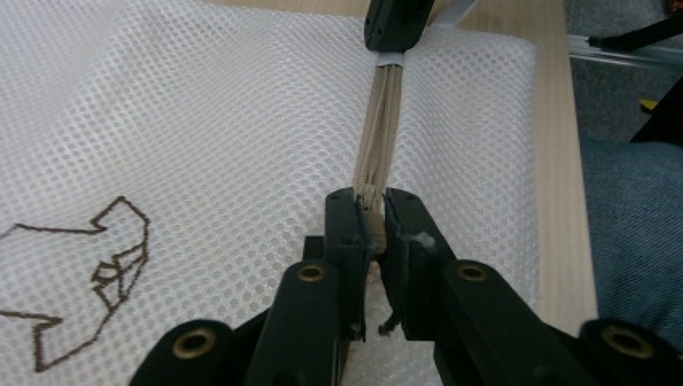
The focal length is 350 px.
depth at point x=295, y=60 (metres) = 0.171
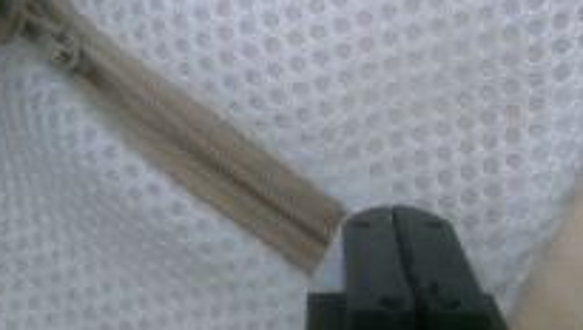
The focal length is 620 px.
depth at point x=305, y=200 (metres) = 0.108
